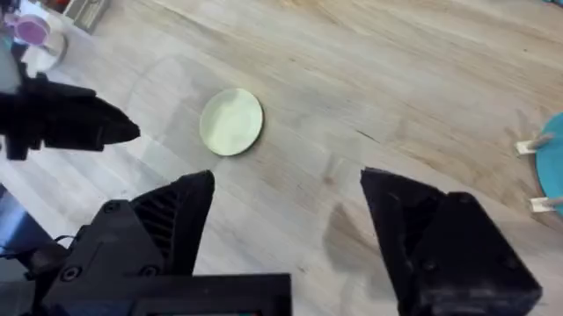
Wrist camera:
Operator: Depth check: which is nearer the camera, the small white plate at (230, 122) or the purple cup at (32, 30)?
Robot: small white plate
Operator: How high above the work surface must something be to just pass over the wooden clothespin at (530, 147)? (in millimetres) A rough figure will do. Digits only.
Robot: 37
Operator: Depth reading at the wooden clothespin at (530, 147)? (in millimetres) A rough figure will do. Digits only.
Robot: 376
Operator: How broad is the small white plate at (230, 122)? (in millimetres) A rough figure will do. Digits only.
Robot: 115
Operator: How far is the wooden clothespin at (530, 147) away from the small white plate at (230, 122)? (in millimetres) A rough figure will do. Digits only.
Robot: 411
